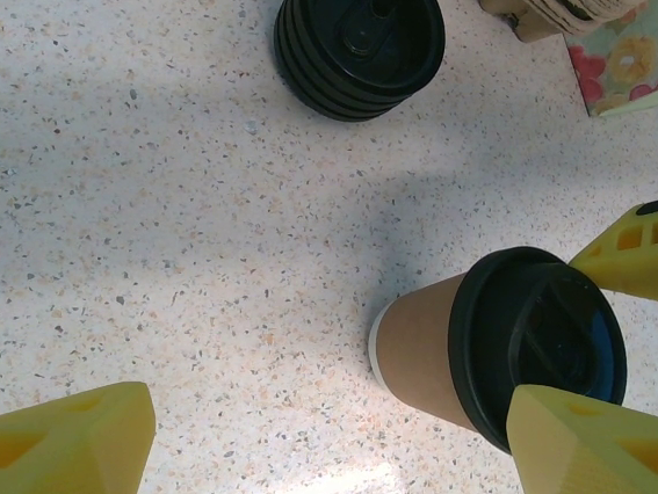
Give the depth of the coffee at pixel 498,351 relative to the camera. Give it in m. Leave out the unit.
0.173
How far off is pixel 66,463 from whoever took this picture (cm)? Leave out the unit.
6.5
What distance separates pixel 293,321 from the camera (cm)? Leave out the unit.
25.0
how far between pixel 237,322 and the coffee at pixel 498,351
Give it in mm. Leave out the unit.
129
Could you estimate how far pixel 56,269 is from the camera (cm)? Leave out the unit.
20.2
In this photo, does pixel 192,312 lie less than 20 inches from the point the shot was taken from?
Yep.
